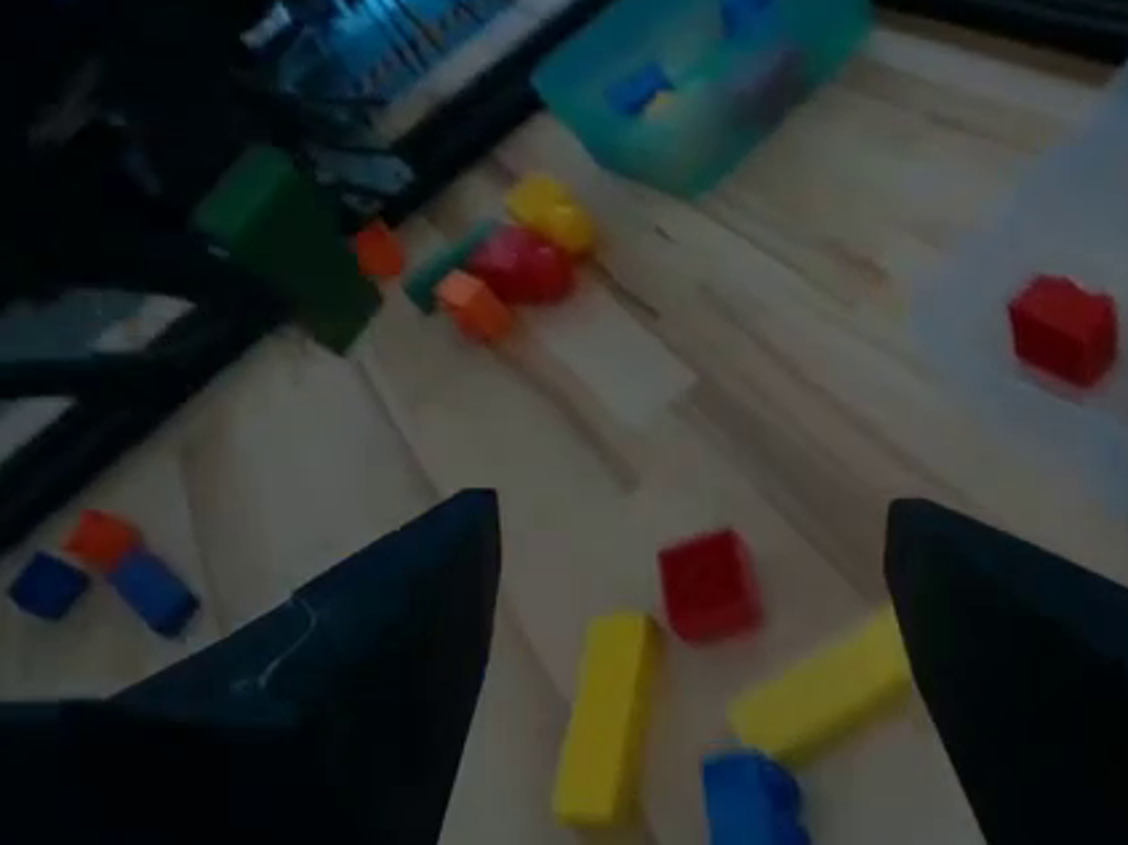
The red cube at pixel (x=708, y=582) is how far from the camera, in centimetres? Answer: 32.2 centimetres
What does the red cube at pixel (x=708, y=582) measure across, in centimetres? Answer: 3.6 centimetres
